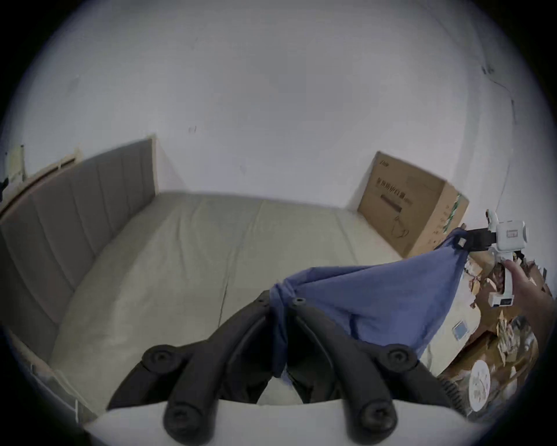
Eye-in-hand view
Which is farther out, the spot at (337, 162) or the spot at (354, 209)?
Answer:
the spot at (354, 209)
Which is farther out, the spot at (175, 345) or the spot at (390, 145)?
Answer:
the spot at (390, 145)
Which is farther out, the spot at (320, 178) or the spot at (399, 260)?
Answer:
the spot at (320, 178)
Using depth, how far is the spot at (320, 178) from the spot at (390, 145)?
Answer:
26.2 in
